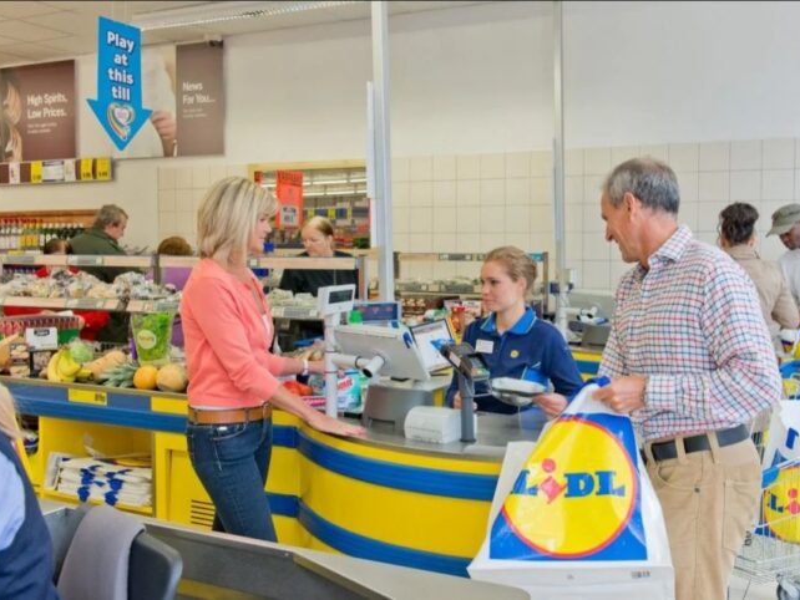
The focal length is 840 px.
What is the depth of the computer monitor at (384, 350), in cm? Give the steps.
Endpoints: (334, 348), (419, 358)
Real span ~ 31.6 cm
Span in the image = sqrt((419 - 334)**2 + (358 - 348)**2) = 86 px
Depth = focal length * real span / span in the image = 840 * 31.6 / 86 = 308.7 cm
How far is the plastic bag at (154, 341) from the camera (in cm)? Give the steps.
Endpoints: (151, 312), (151, 363)
Real span ~ 26.5 cm
Span in the image = 363 - 312 = 51 px
Depth = focal length * real span / span in the image = 840 * 26.5 / 51 = 436.5 cm
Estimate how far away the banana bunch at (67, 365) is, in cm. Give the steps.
Endpoints: (45, 371), (90, 371)
Real span ~ 23.8 cm
Span in the image = 90 - 45 = 45 px
Depth = focal length * real span / span in the image = 840 * 23.8 / 45 = 444.3 cm
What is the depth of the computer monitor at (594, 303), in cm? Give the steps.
Endpoints: (567, 299), (613, 306)
Real span ~ 37.1 cm
Span in the image = sqrt((613 - 567)**2 + (306 - 299)**2) = 47 px
Depth = focal length * real span / span in the image = 840 * 37.1 / 47 = 663.1 cm
